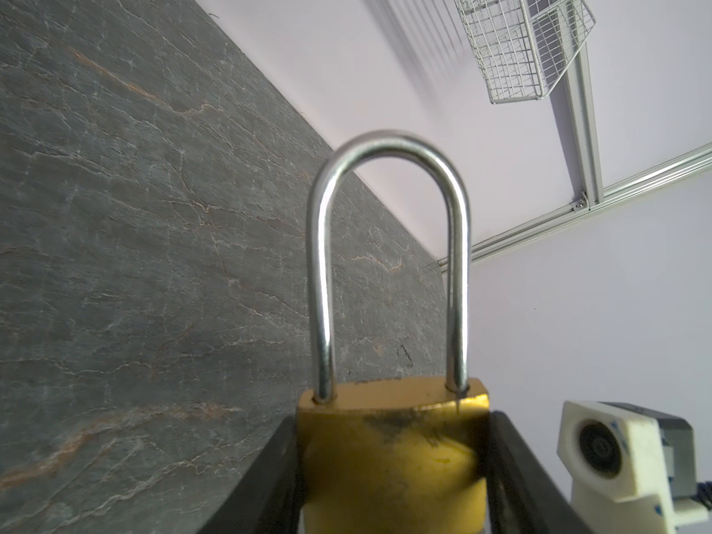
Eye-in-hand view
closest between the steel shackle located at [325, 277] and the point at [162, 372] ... The steel shackle located at [325, 277].
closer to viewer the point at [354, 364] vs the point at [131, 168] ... The point at [131, 168].
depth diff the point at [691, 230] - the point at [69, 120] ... 0.289 m.
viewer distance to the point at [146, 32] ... 0.310 m.
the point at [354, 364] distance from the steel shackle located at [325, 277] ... 0.322 m.
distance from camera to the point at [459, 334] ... 0.084 m.
